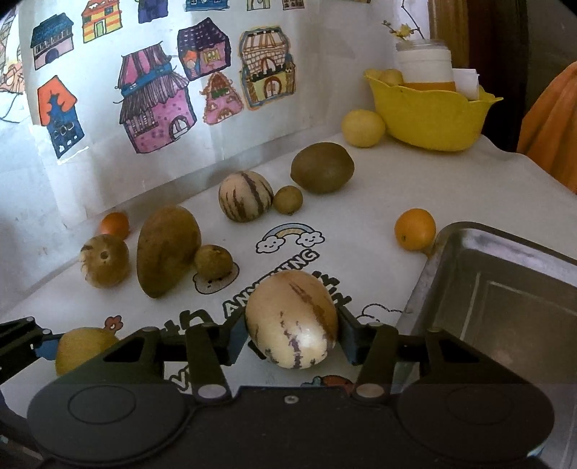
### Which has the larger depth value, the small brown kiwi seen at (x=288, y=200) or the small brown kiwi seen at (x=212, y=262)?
The more distant is the small brown kiwi seen at (x=288, y=200).

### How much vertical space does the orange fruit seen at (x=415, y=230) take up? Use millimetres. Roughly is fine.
Its top is 30mm up.

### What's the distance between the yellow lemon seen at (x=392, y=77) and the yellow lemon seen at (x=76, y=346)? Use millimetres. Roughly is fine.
They're about 481mm apart.

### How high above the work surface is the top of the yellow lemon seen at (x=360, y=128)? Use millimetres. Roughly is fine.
It reaches 49mm.

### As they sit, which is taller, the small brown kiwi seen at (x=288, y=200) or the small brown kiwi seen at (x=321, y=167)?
It's the small brown kiwi seen at (x=321, y=167).

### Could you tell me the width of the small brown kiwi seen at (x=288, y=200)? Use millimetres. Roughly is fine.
Something like 29mm.

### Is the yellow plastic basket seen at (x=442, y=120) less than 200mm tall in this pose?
yes

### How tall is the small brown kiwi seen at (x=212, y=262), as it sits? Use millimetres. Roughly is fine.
Its top is 26mm up.

